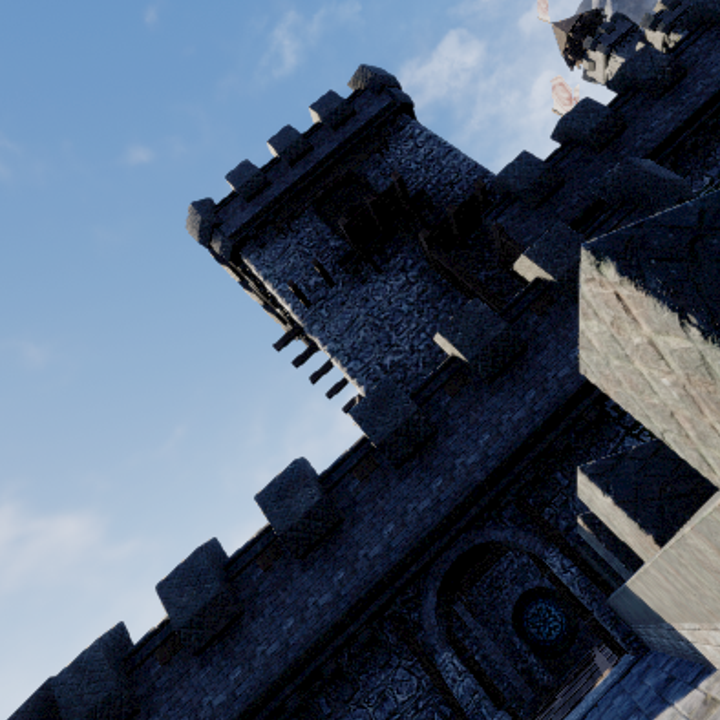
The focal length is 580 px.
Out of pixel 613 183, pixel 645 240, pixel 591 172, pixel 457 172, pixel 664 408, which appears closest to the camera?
pixel 645 240

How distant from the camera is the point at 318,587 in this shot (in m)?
13.7

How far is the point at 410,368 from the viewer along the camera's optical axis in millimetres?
20654

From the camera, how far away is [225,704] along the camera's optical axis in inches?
528

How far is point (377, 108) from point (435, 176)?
4.82m

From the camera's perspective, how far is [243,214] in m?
25.5

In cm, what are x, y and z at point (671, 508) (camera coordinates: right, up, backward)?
(289, -135, -535)

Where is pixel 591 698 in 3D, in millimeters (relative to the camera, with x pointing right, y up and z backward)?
(4739, -6802, -12204)

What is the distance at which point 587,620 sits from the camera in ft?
42.2

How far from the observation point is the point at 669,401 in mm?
2682

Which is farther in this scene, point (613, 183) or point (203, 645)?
point (613, 183)

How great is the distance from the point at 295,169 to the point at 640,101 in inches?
560

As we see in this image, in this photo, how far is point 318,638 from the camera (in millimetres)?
13226

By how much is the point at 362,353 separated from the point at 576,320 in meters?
9.09

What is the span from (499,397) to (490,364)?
0.81 meters

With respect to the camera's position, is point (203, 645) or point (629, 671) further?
point (203, 645)

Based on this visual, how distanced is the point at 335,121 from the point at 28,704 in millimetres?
22623

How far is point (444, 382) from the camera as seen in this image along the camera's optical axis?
14488mm

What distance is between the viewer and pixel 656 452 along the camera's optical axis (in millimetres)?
5570

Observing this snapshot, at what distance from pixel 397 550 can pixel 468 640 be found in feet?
61.2

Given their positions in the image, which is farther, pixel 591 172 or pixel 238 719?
pixel 591 172

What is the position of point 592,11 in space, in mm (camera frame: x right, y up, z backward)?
(30334, 45326, -70685)

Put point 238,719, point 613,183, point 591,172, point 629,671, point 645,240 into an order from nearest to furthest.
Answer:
point 645,240 < point 629,671 < point 238,719 < point 613,183 < point 591,172
